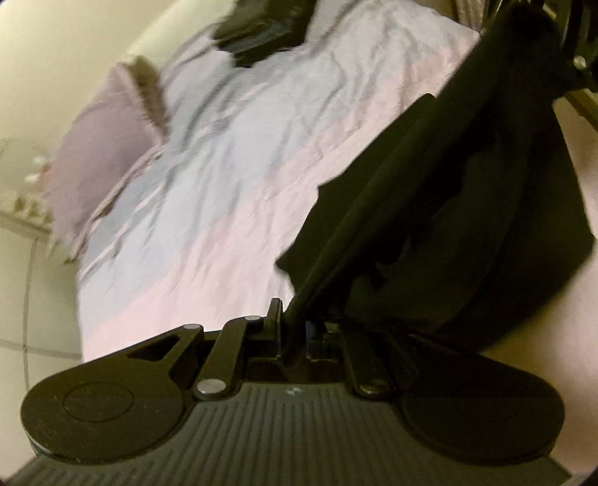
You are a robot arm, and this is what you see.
Q: How far is the mauve pillow at pixel [97, 168] away from pixel [138, 288]?
A: 49.4 cm
Q: Give me the range from the camera to pixel [429, 367].
A: 6.6 cm
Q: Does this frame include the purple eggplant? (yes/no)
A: no
